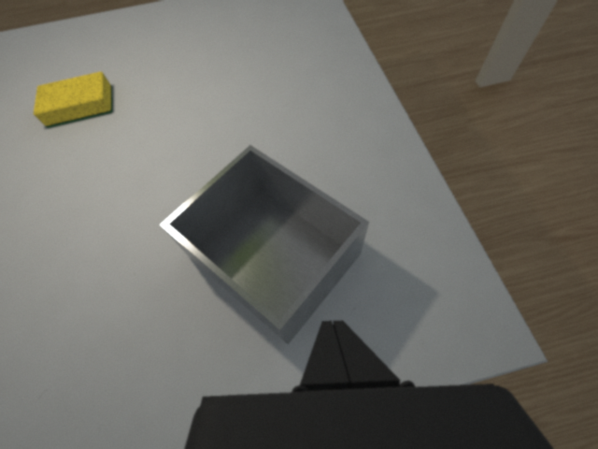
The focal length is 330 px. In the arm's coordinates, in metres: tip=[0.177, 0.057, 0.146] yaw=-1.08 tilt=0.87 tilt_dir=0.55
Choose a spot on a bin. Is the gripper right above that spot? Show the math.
Bin: at (269, 238)
Where the gripper would land if lowered vertically: (325, 372)
Offset right in the image ≈ -0.061 m
Offset up in the image ≈ 0.165 m
Image right, in the arm's axes = (cos(yaw), sin(yaw)) = (cos(-1.08), sin(-1.08)) = (0.471, -0.882)
Image up, in the arm's axes = (-sin(yaw), cos(yaw)) = (0.882, 0.471)
Move = offset right · image right + offset up · image up = -0.061 · (0.471, -0.882) + 0.165 · (0.882, 0.471) = (0.117, 0.132) m
Target = tip + move = (0.177, 0.057) + (0.117, 0.132) = (0.294, 0.189) m
Distance to move = √(0.117² + 0.132²) = 0.176 m
Lined up (within 0.02 m)? 0.176 ≥ 0.02, so no
